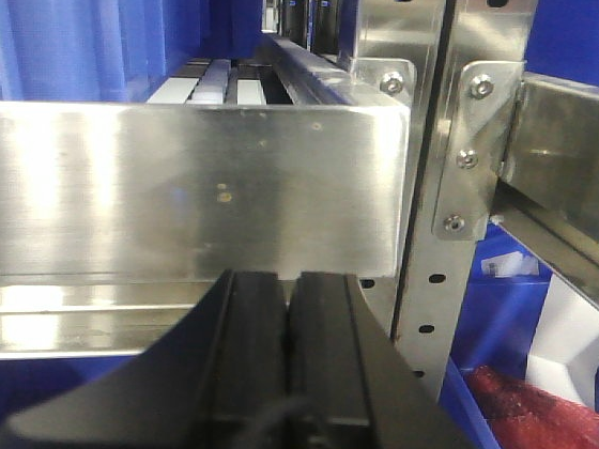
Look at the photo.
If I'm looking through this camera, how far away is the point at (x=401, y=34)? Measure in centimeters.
29.6
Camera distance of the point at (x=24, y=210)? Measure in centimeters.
18.3
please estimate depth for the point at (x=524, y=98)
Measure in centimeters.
32.1
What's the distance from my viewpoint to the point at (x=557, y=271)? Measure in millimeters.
300
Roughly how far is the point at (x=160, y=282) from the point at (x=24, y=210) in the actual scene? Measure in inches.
2.2
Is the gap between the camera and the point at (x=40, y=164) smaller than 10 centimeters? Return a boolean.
False
